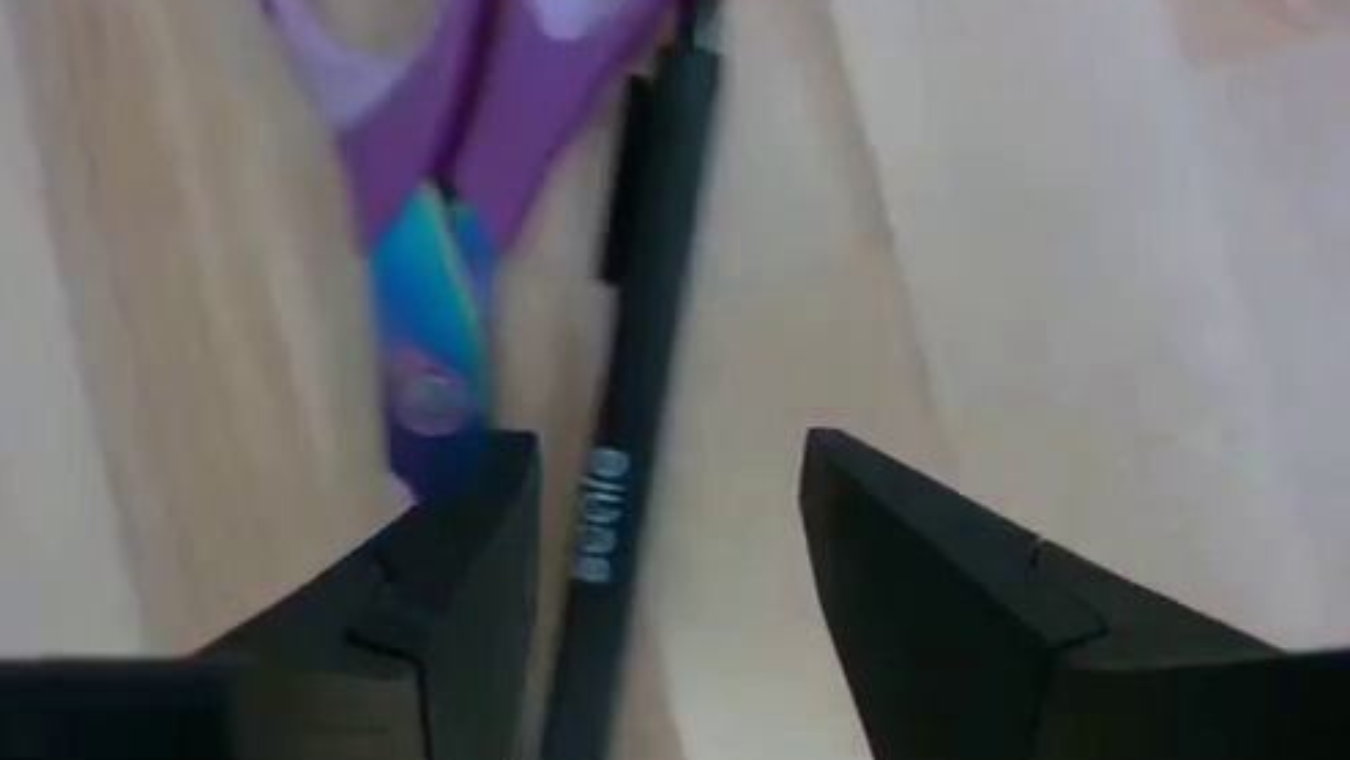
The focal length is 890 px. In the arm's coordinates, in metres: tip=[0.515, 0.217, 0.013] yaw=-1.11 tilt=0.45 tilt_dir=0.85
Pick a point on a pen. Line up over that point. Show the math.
Pen: at (616, 430)
Where the gripper would land: (698, 462)
Error right in the picture: about -0.011 m
Error up in the picture: about 0.004 m
Picture right, in the arm's axes = (cos(yaw), sin(yaw)) = (cos(-1.11), sin(-1.11)) = (0.445, -0.896)
Picture up, in the arm's axes = (-sin(yaw), cos(yaw)) = (0.896, 0.445)
Move = error right * picture right + error up * picture up = -0.011 * (0.445, -0.896) + 0.004 * (0.896, 0.445) = (-0.001, 0.012) m
New position = tip + move = (0.515, 0.217) + (-0.001, 0.012) = (0.514, 0.229) m
Length of the move = sqrt((-0.001)^2 + 0.012^2) = 0.012 m
Already lined up (within 0.02 m)? 0.012 < 0.02, so yes
